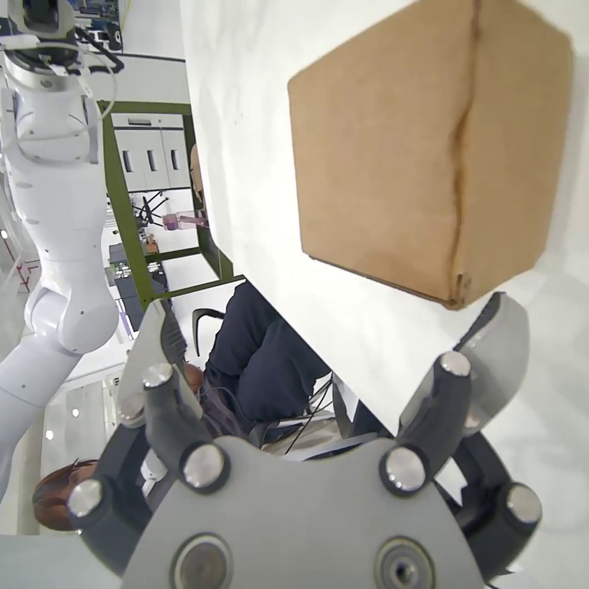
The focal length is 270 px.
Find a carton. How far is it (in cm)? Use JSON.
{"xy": [430, 156], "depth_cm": 7.1}
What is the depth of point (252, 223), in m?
0.38
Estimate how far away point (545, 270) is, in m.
0.12
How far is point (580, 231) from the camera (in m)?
0.10
